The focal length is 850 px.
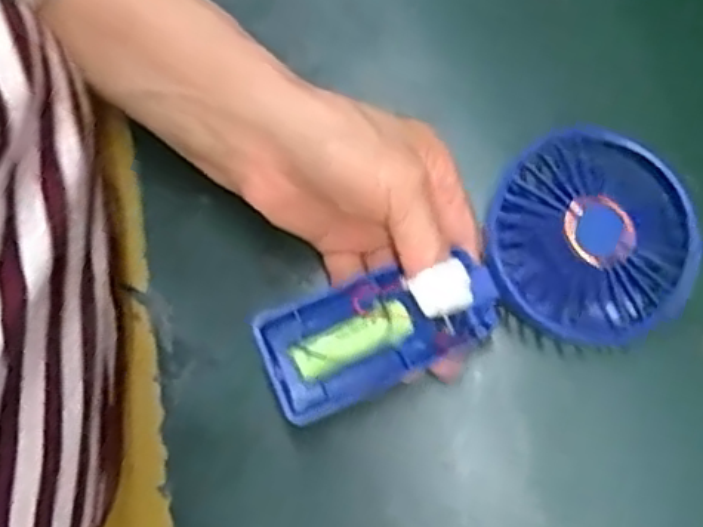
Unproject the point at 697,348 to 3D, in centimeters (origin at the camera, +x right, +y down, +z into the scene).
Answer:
(15.2, 3.7, 36.7)

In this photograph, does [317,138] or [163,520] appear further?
[163,520]

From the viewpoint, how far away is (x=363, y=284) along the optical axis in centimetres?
34.8

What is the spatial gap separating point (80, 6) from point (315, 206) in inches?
4.97

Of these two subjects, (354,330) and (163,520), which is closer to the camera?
(354,330)

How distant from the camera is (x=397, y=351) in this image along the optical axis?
34.5 cm

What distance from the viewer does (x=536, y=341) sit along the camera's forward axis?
1.249 ft

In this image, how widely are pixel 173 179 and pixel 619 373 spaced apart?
0.748 feet

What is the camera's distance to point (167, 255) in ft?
1.372

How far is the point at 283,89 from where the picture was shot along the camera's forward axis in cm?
32.5

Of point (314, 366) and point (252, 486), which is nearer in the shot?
point (314, 366)

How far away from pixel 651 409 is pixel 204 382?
19.7 centimetres

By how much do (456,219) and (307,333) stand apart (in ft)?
0.257

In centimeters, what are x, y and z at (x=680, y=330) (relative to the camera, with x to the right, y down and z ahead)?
(14.5, 3.0, 36.9)

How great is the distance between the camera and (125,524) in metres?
0.377

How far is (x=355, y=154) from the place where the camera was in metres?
0.321

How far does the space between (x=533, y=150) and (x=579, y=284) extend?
59 mm

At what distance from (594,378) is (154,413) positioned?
0.194m

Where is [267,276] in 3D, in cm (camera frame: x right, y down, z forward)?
(-3.9, 0.6, 40.4)

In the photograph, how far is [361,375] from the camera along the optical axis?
0.344m

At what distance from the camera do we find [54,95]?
31.6 cm
